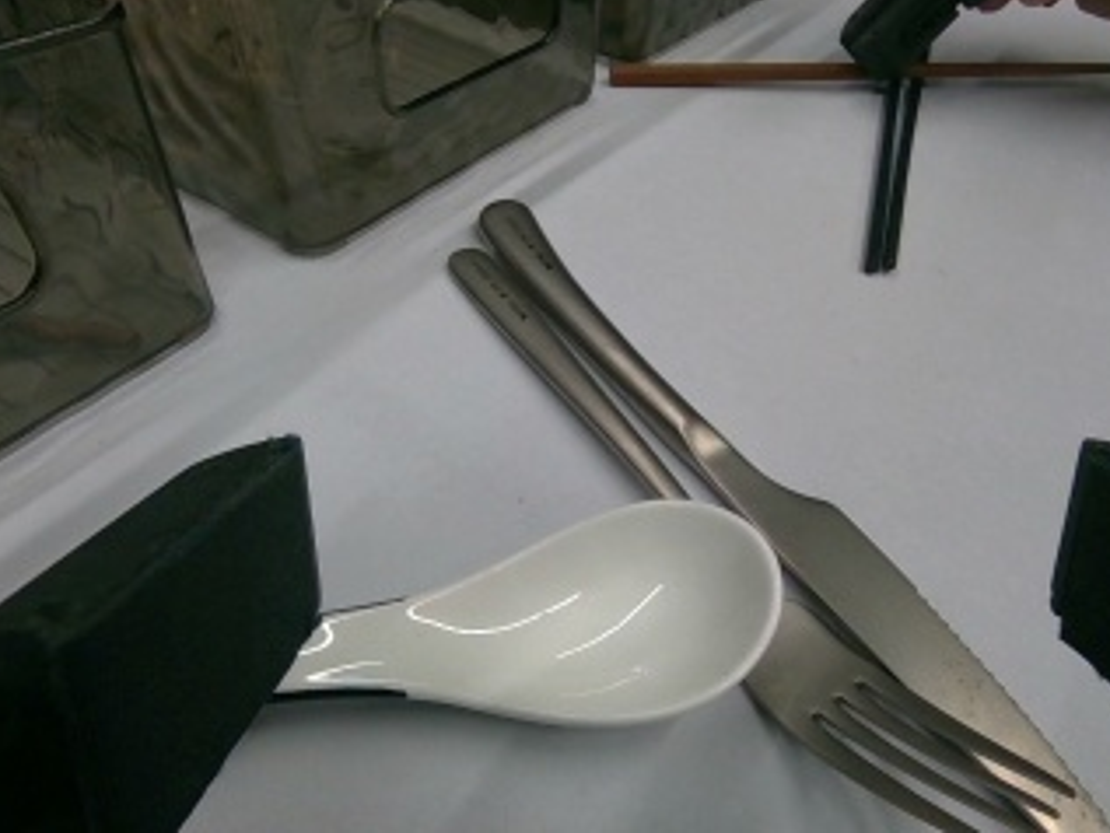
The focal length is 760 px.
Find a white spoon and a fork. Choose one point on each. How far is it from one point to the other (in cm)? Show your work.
White spoon: pixel (614, 624), depth ~ 14.2 cm
Fork: pixel (824, 687), depth ~ 14.6 cm
Gap across the image ~ 4.2 cm
Depth gap = 14.6 - 14.2 = 0.4 cm
Distance = sqrt(gap across the image**2 + depth gap**2) = sqrt(4.2**2 + 0.4**2) = 4.2 cm
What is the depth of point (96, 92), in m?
0.147
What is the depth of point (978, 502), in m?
0.187
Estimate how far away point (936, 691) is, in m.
0.146
